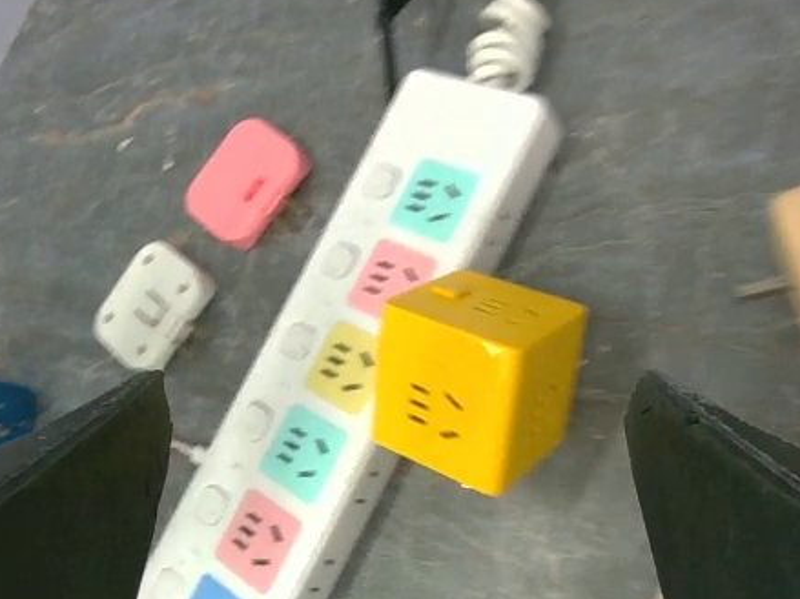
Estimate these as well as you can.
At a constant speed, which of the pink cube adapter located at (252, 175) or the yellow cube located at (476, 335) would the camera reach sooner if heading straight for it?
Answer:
the yellow cube
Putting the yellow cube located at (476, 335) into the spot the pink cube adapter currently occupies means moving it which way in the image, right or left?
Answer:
left
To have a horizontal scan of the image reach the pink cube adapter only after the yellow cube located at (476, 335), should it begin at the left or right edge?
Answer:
right
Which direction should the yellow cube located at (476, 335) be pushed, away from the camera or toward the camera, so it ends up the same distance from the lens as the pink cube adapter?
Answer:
away from the camera
